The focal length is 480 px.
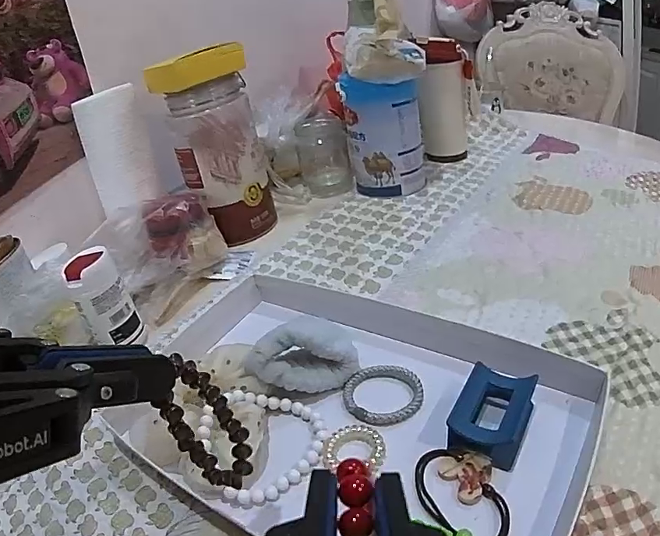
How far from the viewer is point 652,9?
98.12 inches

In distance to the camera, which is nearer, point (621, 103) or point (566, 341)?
point (566, 341)

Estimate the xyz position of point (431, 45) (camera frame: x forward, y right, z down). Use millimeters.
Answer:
(629, 140, -328)

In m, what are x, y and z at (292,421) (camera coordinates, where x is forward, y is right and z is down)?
(0.341, -0.028, 0.113)

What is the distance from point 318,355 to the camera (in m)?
0.350

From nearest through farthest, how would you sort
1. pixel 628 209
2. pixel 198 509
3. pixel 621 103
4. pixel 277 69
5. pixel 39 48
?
pixel 198 509 < pixel 39 48 < pixel 628 209 < pixel 277 69 < pixel 621 103

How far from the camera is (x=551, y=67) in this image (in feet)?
4.293

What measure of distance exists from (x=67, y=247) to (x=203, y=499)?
0.381 metres

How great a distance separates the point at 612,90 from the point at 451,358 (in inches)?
53.77

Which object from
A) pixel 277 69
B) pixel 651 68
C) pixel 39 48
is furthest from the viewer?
pixel 651 68

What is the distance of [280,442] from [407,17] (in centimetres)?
124.3

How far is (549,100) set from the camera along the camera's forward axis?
4.447 ft

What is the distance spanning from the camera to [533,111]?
4.575ft

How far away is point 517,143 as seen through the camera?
775 mm

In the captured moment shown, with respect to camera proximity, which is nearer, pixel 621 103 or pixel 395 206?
pixel 395 206

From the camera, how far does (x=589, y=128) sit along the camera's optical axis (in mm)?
839

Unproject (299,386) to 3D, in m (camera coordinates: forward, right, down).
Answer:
(0.344, -0.023, 0.087)

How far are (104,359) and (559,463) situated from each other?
27.7 centimetres

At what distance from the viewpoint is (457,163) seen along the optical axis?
2.362 ft

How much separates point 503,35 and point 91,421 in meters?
1.488

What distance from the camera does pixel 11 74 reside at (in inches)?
16.94

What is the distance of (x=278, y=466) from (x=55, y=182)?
446 mm

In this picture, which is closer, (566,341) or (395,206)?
(566,341)
